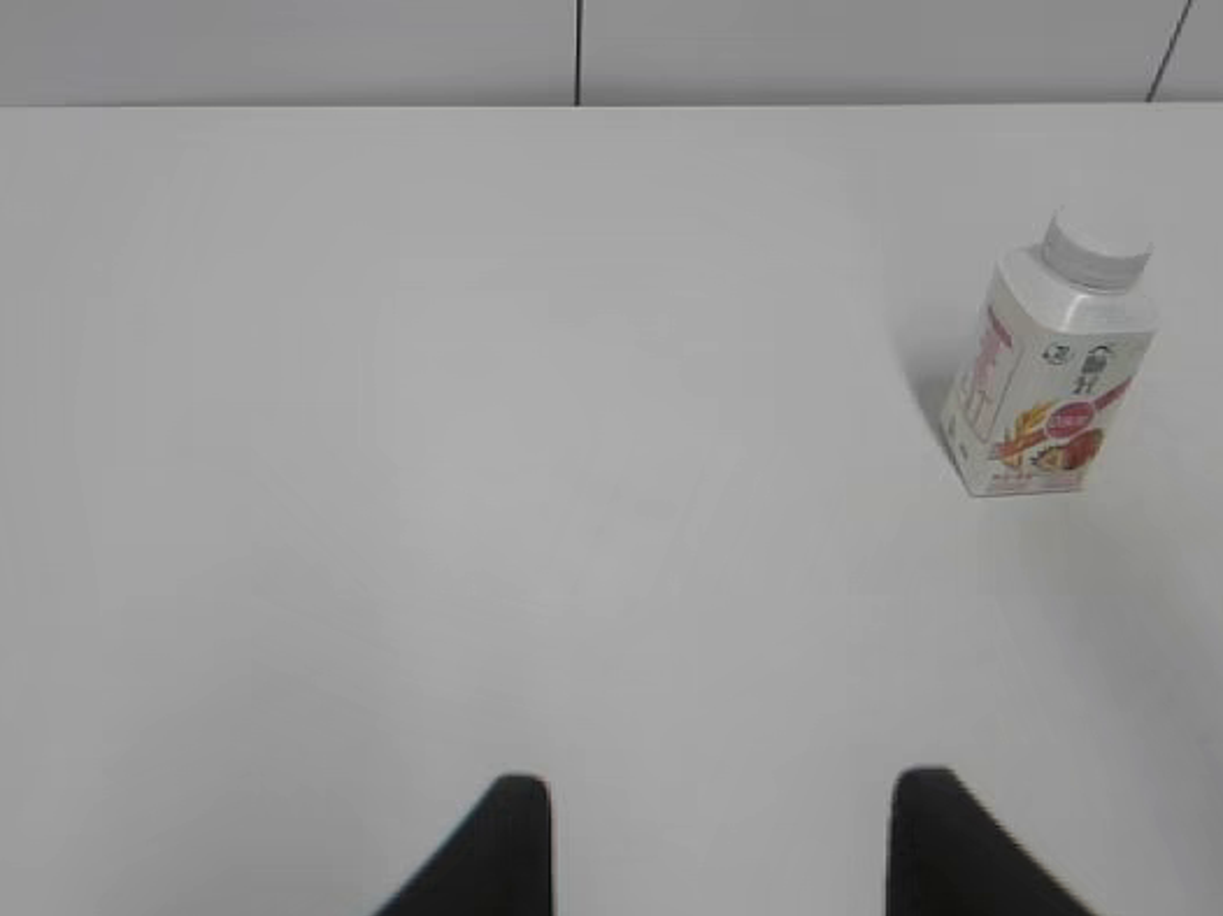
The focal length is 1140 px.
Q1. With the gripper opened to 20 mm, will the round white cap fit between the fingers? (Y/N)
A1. N.

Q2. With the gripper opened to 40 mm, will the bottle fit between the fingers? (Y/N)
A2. N.

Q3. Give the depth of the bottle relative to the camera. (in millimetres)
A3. ~439 mm.

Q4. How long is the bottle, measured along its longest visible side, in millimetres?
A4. ~124 mm.

